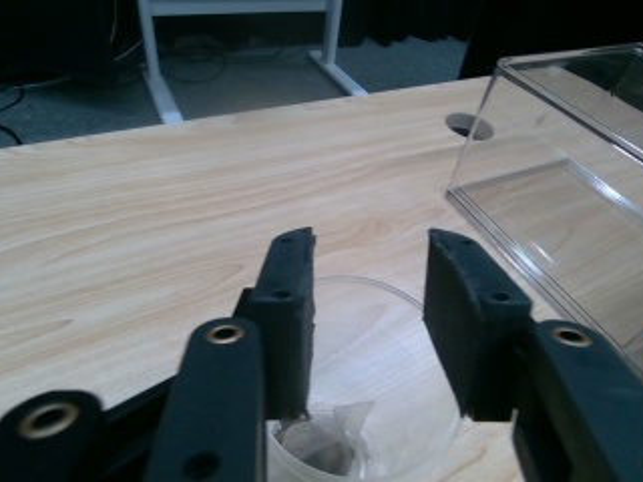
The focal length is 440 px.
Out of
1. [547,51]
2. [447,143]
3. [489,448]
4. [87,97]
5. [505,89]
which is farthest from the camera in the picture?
[87,97]

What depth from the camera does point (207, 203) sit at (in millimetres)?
309

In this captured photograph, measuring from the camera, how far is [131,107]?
152.5 centimetres

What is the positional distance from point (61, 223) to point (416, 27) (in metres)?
2.344

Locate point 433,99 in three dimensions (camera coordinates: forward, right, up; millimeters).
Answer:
(464, 119, 151)

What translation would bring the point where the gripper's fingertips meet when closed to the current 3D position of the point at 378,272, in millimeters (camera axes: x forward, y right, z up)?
(172, 26, -13)

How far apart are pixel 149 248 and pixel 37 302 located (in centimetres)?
6.6

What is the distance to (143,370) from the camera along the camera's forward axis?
0.220 m

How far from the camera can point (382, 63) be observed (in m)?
2.078

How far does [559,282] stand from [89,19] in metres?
1.520

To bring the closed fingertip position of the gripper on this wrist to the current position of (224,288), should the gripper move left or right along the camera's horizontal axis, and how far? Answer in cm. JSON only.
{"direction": "left", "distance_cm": 6.9}

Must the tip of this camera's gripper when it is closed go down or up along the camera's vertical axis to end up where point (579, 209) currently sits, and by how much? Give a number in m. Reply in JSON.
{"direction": "up", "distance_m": 0.026}

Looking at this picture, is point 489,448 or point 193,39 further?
point 193,39

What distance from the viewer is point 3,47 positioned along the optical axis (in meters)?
1.425

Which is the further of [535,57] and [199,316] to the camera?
[535,57]

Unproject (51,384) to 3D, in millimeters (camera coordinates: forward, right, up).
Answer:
(209, -130, -69)

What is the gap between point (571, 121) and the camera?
0.780 feet

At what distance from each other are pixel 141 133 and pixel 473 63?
1303 millimetres

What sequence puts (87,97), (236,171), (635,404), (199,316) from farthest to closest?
(87,97), (236,171), (199,316), (635,404)

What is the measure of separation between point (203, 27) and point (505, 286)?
6.887 ft

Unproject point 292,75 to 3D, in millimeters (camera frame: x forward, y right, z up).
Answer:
(1808, -120, 687)

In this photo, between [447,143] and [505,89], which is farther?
[447,143]

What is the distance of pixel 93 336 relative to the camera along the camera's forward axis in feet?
0.752

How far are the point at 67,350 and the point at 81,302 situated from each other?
1.18 inches

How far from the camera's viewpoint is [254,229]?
29.7 centimetres

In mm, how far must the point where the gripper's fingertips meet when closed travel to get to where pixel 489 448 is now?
155

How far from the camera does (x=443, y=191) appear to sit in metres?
0.353
